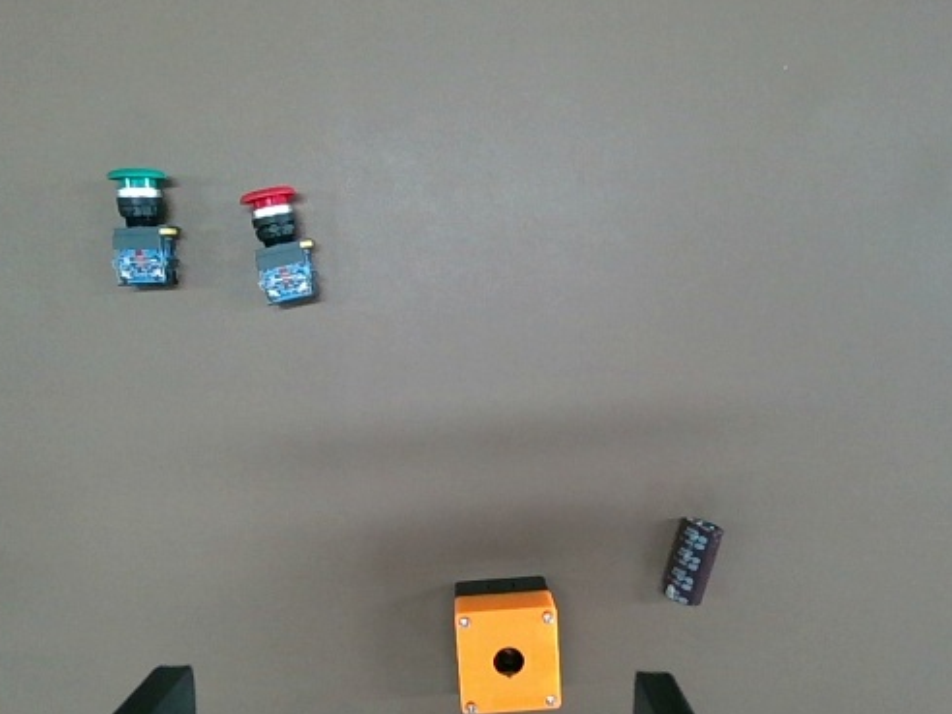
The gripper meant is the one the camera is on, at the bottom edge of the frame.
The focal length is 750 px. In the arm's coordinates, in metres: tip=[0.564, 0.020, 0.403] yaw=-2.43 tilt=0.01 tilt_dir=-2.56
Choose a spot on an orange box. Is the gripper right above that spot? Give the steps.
Orange box: at (507, 624)
Where the gripper would land: (445, 434)
Error right in the image ≈ 0.043 m
Error up in the image ≈ -0.129 m
Image right, in the arm's axes = (cos(yaw), sin(yaw)) = (cos(-2.43), sin(-2.43)) = (-0.757, -0.653)
Image up, in the arm's axes = (-sin(yaw), cos(yaw)) = (0.653, -0.757)
Move = error right × image right + error up × image up = 0.043 × (-0.757, -0.653) + (-0.129) × (0.653, -0.757) = (-0.117, 0.070) m
Target = tip + move = (0.564, 0.020) + (-0.117, 0.070) = (0.447, 0.090) m
Length of the move = √((-0.117)² + 0.070²) = 0.136 m
Lined up (within 0.02 m)? 0.136 ≥ 0.02, so no
